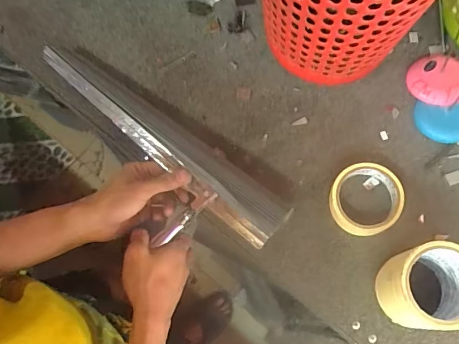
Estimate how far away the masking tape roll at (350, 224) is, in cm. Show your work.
Edge pixels: (328, 199), (405, 199)
True size ≈ 10.1 cm
Size in the image = 405 - 328 = 77 px
Focal length ≈ 420 px
Distance = focal length · true size / size in the image = 420 · 10.1 / 77 = 55.1 cm
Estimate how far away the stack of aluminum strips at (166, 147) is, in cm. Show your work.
Edge pixels: (44, 46), (276, 231)
True size ≈ 38.9 cm
Size in the image = √((276 - 44)² + (231 - 46)²) = 297 px
Distance = focal length · true size / size in the image = 420 · 38.9 / 297 = 55.0 cm
